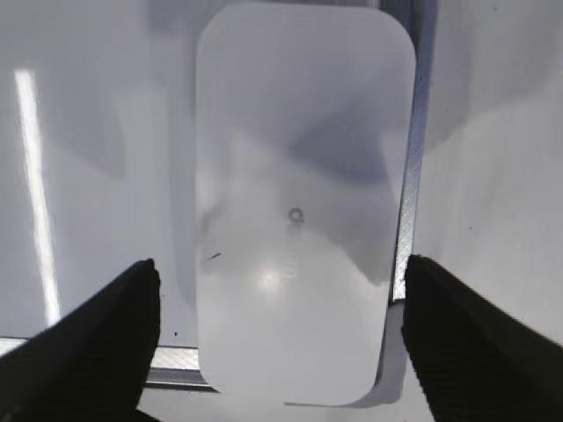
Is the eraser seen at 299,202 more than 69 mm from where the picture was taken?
yep
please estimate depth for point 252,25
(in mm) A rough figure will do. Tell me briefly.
I'd estimate 125 mm.
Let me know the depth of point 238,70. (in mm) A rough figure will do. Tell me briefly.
Estimated at 127 mm.
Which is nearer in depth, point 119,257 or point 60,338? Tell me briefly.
Point 60,338 is nearer.
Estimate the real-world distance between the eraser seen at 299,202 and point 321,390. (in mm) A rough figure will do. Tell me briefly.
Estimated: 71 mm.
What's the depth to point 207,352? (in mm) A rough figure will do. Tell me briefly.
The depth is 151 mm.
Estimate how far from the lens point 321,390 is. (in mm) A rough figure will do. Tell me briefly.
Estimated at 153 mm.
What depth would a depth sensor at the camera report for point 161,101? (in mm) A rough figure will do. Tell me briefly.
It's about 158 mm away.
